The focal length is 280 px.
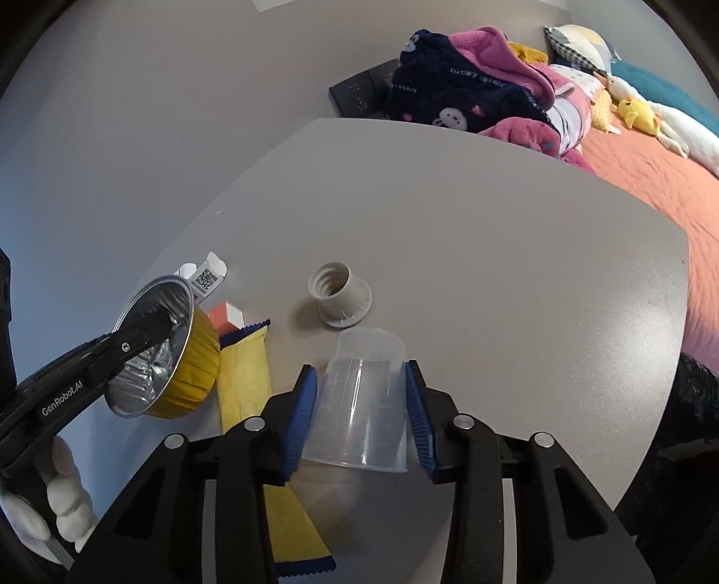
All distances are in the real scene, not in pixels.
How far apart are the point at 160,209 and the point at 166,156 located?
75 mm

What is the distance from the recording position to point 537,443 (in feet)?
0.20

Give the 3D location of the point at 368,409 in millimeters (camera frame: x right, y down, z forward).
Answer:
(3, 44, 107)

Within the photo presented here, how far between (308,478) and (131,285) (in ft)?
1.26

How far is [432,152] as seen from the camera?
216 millimetres

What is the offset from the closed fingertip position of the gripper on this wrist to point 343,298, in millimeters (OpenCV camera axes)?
(-10, -38, 10)

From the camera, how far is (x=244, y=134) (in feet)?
1.03

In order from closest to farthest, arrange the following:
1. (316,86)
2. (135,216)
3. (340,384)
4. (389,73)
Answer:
1. (340,384)
2. (135,216)
3. (316,86)
4. (389,73)

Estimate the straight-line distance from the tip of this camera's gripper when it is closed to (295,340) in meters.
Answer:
0.05

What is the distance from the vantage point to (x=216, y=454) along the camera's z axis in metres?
0.07

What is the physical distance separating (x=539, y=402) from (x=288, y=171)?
31.8 centimetres

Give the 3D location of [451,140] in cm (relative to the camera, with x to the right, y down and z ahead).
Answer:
(8.7, -15.3, 21.8)

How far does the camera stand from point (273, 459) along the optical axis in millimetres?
66

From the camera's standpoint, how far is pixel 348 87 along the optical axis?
0.36m

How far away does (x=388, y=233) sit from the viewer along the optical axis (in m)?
0.18

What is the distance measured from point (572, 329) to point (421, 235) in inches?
4.27

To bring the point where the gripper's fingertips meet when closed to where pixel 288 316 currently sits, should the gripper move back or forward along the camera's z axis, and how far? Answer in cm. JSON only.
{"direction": "forward", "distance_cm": 4.6}

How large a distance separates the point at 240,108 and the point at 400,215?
304 millimetres

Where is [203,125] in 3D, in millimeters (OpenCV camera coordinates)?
(-209, -238, 269)

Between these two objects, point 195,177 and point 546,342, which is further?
point 195,177

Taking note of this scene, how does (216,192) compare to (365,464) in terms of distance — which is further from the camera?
(216,192)

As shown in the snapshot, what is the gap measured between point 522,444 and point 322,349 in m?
0.11

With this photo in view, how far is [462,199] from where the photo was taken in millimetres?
175

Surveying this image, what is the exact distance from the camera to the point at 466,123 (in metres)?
0.31

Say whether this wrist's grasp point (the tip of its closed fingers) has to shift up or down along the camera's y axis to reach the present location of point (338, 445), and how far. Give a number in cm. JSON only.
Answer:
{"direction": "down", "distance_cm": 2.0}

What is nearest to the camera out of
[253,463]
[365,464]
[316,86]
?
[253,463]

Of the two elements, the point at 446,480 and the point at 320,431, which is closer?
the point at 446,480
